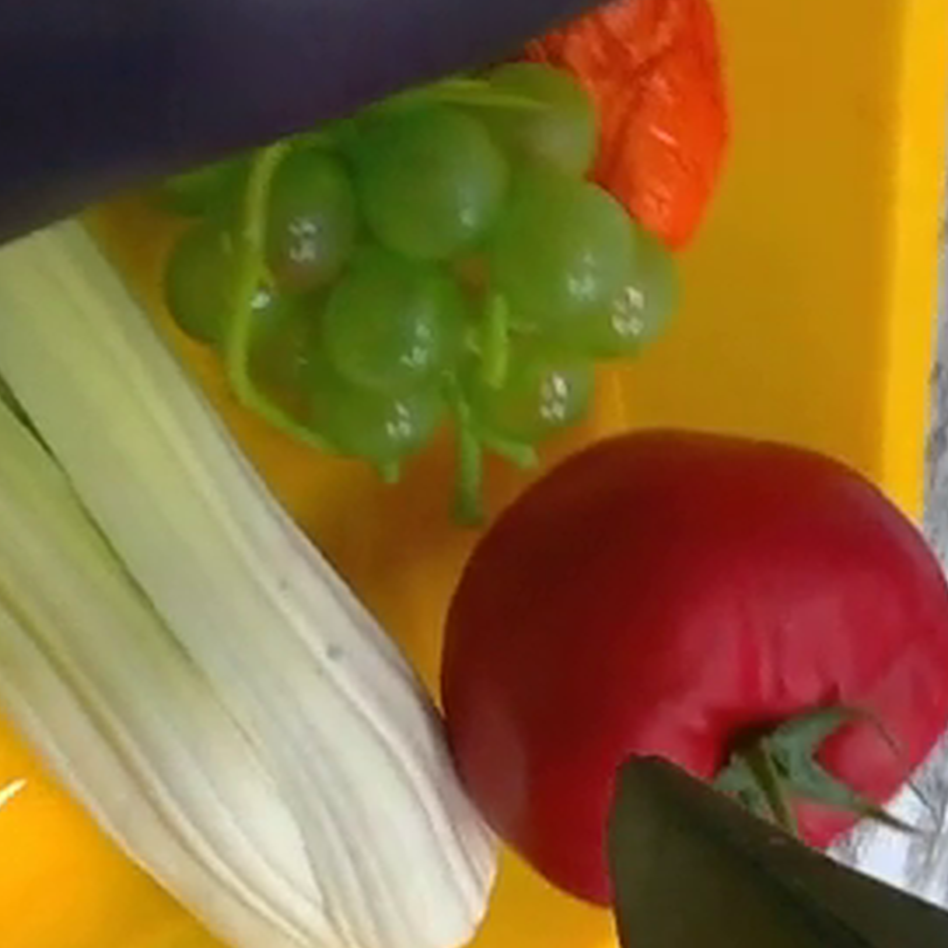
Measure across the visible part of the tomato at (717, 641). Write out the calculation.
Physical span: about 7.8 cm
Opposite edges: (446, 711), (947, 582)
Span in pixels = sqrt((947 - 446)^2 + (711 - 582)^2) = 517 px
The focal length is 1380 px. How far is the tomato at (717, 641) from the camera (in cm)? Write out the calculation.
Depth = focal length * physical span / span in pixels = 1380 * 7.8 / 517 = 20.8 cm
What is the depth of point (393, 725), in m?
0.214
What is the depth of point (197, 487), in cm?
17.9
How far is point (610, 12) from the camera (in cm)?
17.4
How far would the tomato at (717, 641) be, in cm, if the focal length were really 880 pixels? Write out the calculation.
Depth = focal length * physical span / span in pixels = 880 * 7.8 / 517 = 13.3 cm
